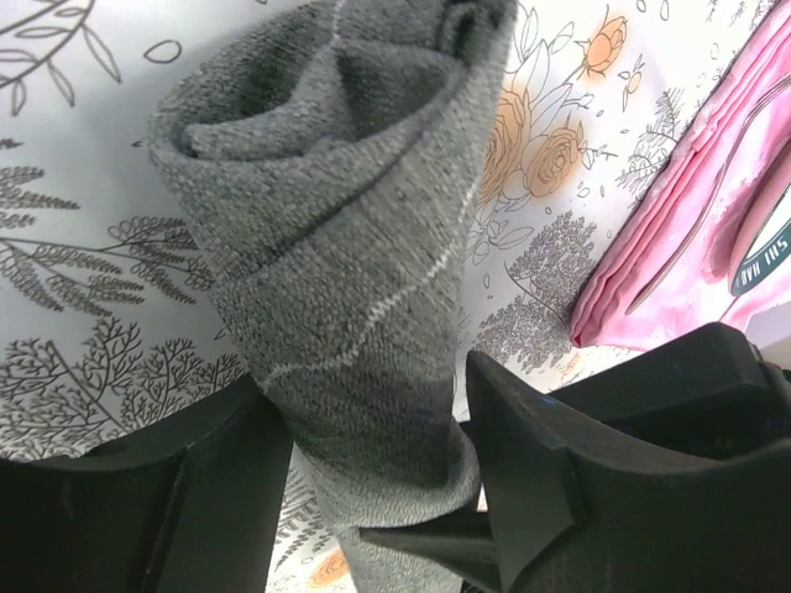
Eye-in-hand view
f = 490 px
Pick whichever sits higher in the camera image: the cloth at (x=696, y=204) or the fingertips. the cloth at (x=696, y=204)
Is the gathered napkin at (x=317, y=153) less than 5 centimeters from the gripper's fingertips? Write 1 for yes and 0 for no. 0
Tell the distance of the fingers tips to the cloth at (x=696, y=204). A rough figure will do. 22 centimeters
